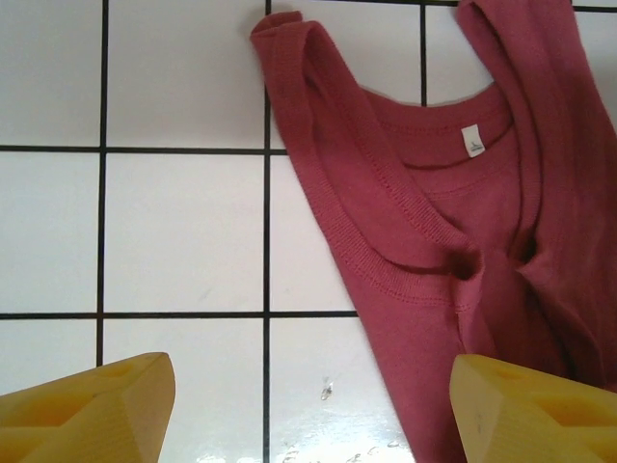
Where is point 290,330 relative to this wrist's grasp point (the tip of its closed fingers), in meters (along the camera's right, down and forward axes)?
(-0.011, 0.025, 0.140)

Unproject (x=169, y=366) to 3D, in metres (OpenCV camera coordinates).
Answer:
(-0.033, 0.032, 0.091)

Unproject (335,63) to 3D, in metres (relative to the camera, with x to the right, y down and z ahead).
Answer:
(0.017, -0.103, 0.230)

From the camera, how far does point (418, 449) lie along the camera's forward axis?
0.758 ft

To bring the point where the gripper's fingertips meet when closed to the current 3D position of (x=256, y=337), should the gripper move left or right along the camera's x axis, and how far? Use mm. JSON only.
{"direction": "left", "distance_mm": 32}

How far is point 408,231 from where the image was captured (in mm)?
237

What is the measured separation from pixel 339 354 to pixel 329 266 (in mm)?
55

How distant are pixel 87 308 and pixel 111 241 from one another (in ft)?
0.138

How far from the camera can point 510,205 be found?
242 millimetres

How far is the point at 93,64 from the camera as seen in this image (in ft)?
0.757

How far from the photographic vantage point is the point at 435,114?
0.792 ft

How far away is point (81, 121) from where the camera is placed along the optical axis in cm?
22.9

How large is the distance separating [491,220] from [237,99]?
0.176 m

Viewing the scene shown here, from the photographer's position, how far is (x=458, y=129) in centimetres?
24.2

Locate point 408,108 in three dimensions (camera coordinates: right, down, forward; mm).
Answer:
(64, -79, 240)

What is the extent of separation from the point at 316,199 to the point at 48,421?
7.10 inches

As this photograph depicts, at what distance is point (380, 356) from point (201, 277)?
4.69 inches

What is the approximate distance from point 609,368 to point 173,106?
31.6 centimetres

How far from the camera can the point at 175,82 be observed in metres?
0.234

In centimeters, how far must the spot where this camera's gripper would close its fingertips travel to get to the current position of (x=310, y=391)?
15.3

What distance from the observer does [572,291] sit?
23.6cm

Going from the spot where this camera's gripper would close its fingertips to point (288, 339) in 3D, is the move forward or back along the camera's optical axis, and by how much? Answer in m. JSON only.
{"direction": "forward", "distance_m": 0.140}
